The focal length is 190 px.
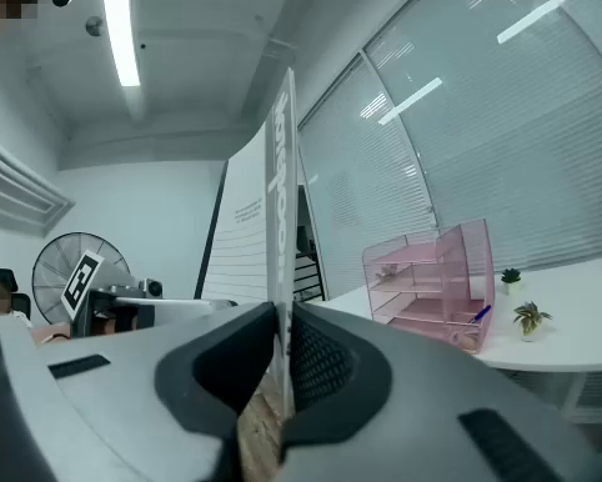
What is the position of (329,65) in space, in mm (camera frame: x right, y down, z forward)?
(281, -1473, 1198)

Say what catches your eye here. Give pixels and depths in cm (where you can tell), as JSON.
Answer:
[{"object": "notebook", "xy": [279, 210]}, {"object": "organizer", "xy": [434, 277], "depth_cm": 42.2}]

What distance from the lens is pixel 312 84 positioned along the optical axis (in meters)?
1.42

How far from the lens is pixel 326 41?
3.673 ft

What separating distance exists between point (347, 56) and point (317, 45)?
0.50 m

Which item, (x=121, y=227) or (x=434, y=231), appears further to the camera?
(x=121, y=227)

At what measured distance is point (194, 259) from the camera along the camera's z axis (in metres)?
2.09

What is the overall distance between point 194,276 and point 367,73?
2.63 meters

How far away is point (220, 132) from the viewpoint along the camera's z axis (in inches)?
91.60

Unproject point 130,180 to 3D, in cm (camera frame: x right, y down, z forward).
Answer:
(-217.6, -70.8, 177.0)

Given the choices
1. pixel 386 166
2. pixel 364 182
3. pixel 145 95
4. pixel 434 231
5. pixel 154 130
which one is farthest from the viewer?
pixel 154 130

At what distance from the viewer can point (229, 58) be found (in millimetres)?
1502

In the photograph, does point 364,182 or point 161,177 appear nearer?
point 364,182

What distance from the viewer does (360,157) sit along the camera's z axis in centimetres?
122.7

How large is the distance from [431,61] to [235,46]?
206.2cm

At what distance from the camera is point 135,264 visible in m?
1.79

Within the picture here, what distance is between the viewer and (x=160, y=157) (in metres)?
1.95

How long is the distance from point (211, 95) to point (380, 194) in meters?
2.59
